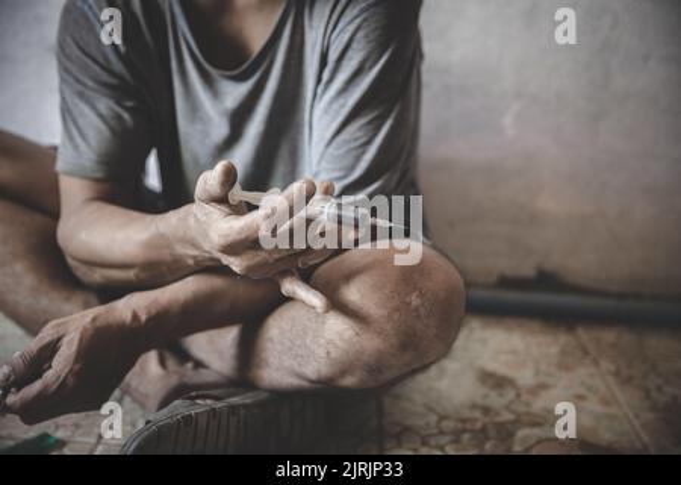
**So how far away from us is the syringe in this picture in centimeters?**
62.1

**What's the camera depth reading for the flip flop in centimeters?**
69.7

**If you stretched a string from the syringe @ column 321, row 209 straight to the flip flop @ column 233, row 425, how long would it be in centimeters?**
22.6

